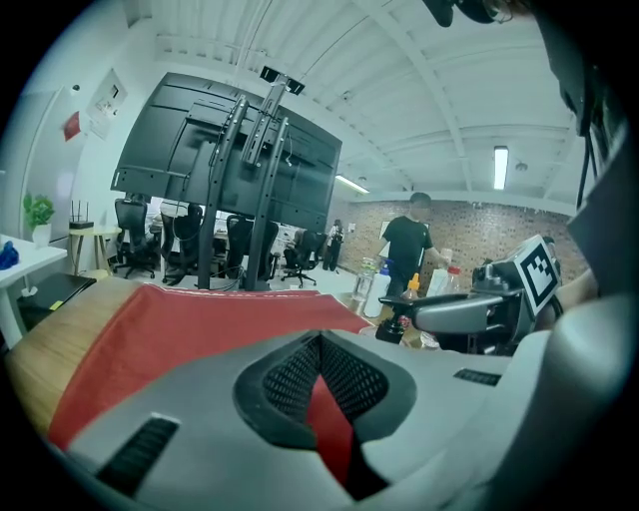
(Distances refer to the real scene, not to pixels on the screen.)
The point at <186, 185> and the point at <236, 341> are 0.70 metres apart.
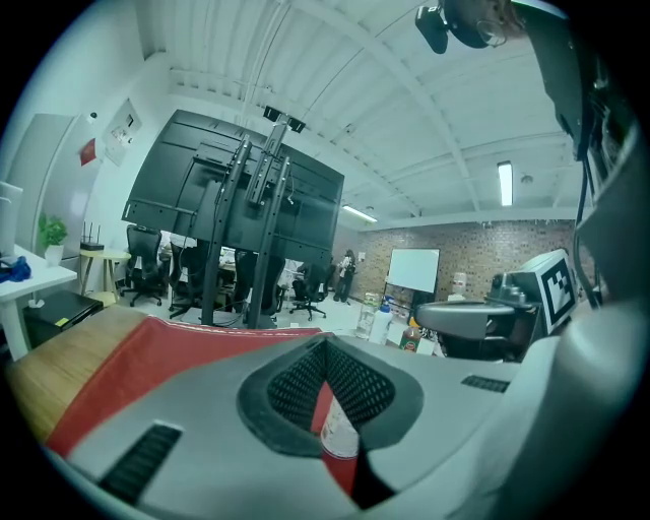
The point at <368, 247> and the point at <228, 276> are 4.59 metres apart.
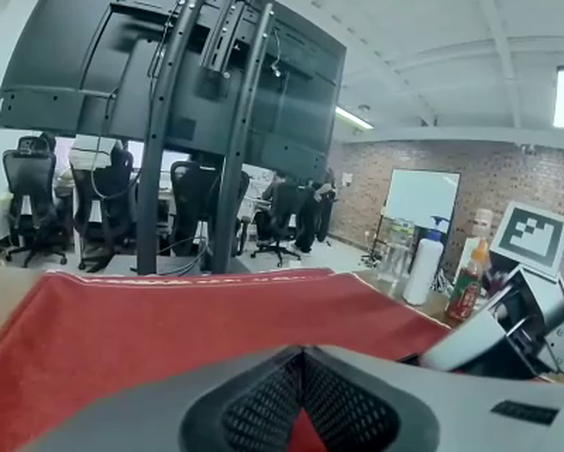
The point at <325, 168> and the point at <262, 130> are 0.31 metres apart.
